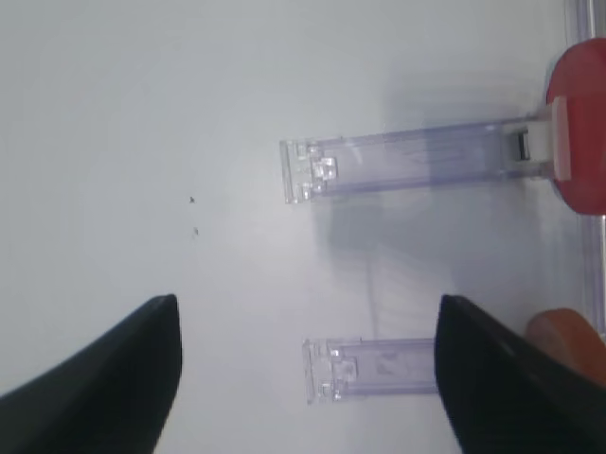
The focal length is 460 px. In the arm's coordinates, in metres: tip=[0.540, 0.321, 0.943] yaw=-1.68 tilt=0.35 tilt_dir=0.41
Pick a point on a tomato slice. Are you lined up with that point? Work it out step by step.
Tomato slice: pixel (582, 123)
Going straight down, the gripper lands at: (351, 231)
Gap right in the picture ≈ 0.106 m
Gap up in the picture ≈ 0.057 m
Picture right, in the arm's axes = (cos(yaw), sin(yaw)) = (cos(-1.68), sin(-1.68)) = (-0.109, -0.994)
Picture up, in the arm's axes = (-sin(yaw), cos(yaw)) = (0.994, -0.109)
Move = gap right × picture right + gap up × picture up = 0.106 × (-0.109, -0.994) + 0.057 × (0.994, -0.109) = (0.045, -0.112) m
Goal = tip + move = (0.540, 0.321) + (0.045, -0.112) = (0.585, 0.209) m
Distance to move = √(0.045² + (-0.112)²) = 0.121 m
Lined up (within 0.02 m)? 0.121 ≥ 0.02, so no
